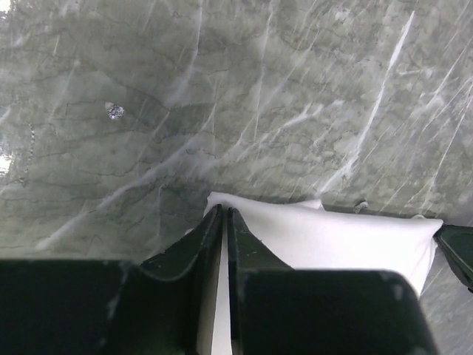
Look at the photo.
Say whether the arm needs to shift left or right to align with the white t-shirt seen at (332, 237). right
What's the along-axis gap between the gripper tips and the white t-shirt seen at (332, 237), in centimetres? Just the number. 2
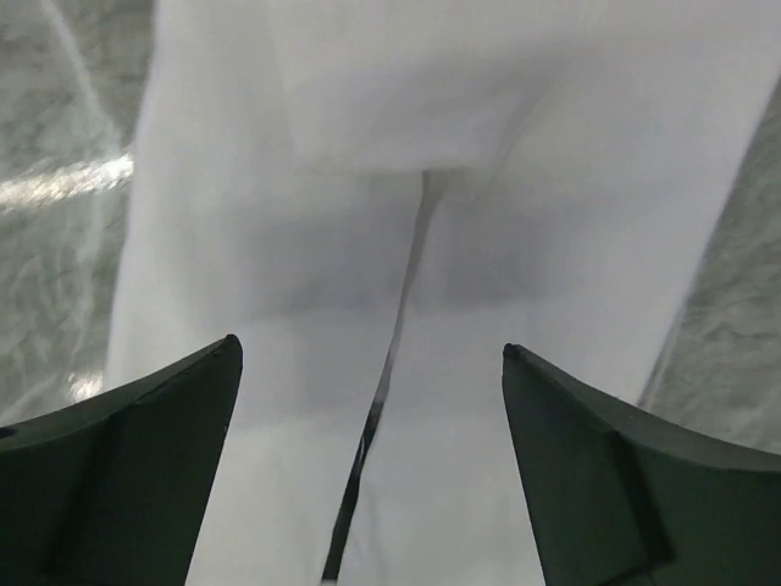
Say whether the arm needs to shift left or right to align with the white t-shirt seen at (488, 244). right
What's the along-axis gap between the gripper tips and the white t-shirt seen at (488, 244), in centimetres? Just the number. 6
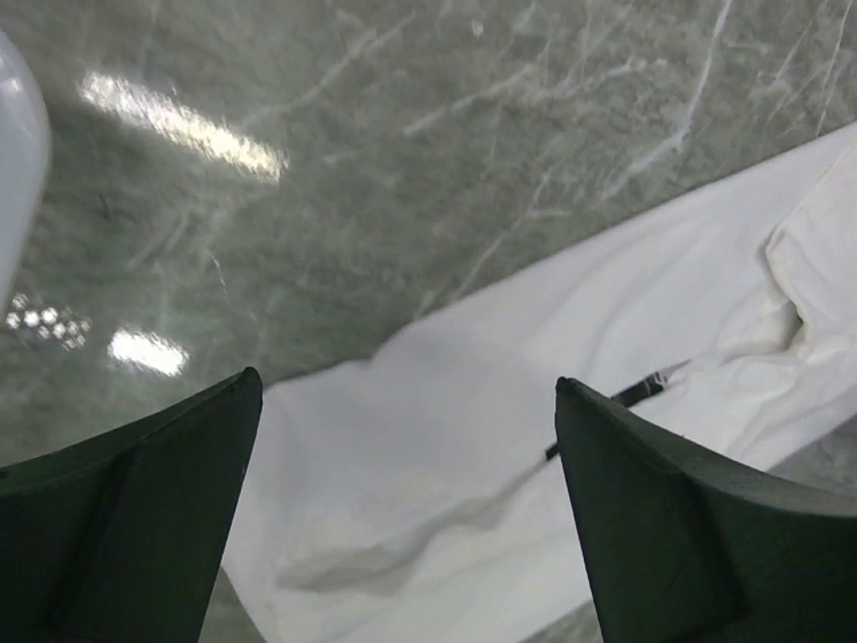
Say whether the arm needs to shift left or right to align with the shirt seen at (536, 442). right
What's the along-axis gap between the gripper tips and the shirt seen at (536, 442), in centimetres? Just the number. 7
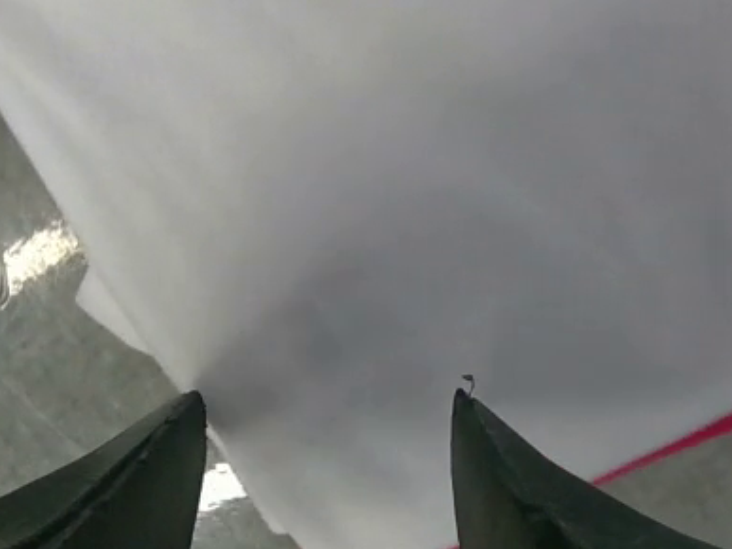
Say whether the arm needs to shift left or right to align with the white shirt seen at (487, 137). right
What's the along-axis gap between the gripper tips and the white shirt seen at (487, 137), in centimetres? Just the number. 6
